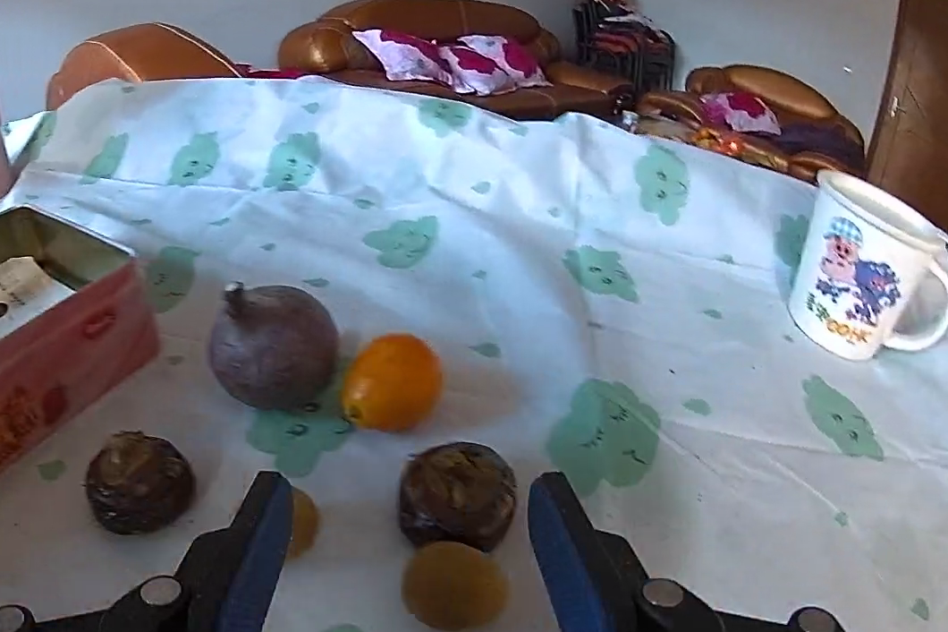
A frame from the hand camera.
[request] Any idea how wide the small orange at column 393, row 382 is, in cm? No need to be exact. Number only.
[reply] 4
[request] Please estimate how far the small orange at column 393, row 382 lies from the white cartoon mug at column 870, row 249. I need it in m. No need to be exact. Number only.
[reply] 0.28
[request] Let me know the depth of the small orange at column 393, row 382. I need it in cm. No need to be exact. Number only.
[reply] 20
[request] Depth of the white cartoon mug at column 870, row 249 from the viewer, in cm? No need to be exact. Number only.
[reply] 23
